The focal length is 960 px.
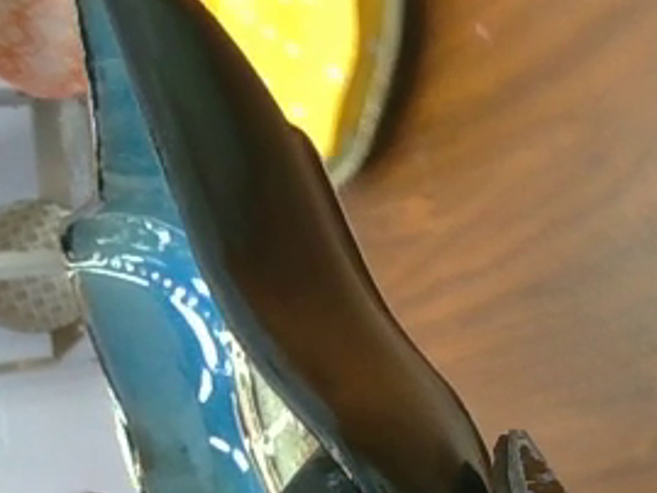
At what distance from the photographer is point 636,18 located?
324mm

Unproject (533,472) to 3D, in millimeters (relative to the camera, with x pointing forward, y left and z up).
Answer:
(117, -26, -28)

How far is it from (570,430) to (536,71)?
0.466ft

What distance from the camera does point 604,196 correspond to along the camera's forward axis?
0.345 m

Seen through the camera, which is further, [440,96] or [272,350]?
[440,96]

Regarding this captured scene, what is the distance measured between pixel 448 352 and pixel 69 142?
60.2cm

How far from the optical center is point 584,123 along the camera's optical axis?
0.351 m

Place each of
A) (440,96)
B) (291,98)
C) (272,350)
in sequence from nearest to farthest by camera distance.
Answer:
(272,350), (440,96), (291,98)

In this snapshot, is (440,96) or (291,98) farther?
(291,98)

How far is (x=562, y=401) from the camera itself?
375 mm

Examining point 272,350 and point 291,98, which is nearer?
point 272,350

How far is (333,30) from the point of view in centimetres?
46.3

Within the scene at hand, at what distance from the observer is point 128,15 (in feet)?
0.551

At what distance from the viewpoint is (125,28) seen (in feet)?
0.549

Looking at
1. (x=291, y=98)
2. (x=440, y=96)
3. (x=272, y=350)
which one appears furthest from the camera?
(x=291, y=98)

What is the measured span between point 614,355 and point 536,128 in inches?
3.74

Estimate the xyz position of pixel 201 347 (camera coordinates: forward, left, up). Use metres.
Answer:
(0.176, 0.022, -0.018)

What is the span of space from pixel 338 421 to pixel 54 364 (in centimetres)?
83.6

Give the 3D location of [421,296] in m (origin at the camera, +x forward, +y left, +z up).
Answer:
(0.465, -0.045, -0.024)

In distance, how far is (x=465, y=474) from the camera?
0.438ft

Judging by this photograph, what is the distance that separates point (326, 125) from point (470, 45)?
3.53 inches

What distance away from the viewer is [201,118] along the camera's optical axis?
0.157m

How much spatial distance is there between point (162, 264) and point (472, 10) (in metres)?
0.268
